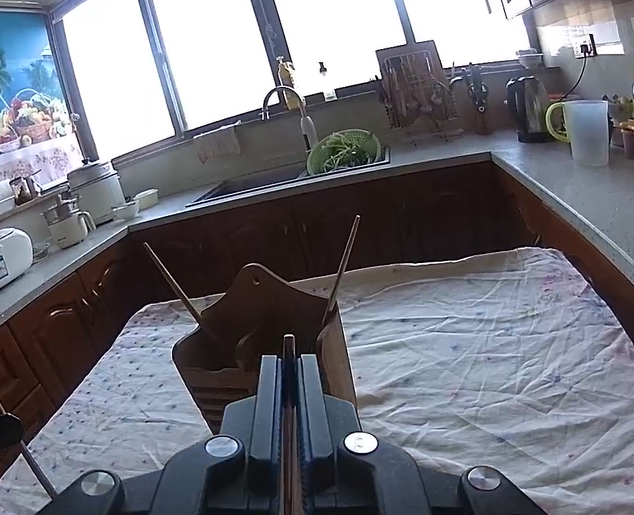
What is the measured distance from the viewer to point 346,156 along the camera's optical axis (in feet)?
5.09

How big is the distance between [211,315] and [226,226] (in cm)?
111.9

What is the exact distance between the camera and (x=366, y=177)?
4.337 feet

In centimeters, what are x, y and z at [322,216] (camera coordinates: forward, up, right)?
(140.3, 14.1, 2.1)

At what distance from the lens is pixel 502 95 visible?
58.69 inches

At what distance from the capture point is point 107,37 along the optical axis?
6.406 ft

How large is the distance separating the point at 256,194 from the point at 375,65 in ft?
3.21

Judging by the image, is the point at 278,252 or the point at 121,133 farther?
the point at 121,133

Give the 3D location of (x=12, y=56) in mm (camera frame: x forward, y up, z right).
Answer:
(1586, 1167, -1702)

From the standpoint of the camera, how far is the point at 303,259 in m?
1.48

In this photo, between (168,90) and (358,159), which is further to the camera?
(168,90)

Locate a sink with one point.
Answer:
[275,182]

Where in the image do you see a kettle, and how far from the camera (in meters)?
(526,108), 1.173 meters

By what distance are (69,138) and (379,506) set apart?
2.65 m

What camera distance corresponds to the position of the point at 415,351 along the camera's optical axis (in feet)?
1.59

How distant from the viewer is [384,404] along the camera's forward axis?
1.359 ft

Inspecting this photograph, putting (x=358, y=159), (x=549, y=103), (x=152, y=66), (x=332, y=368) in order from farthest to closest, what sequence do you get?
1. (x=152, y=66)
2. (x=358, y=159)
3. (x=549, y=103)
4. (x=332, y=368)

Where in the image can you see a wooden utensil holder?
[267,330]

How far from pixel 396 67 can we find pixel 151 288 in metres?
1.41

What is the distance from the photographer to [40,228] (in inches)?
63.22
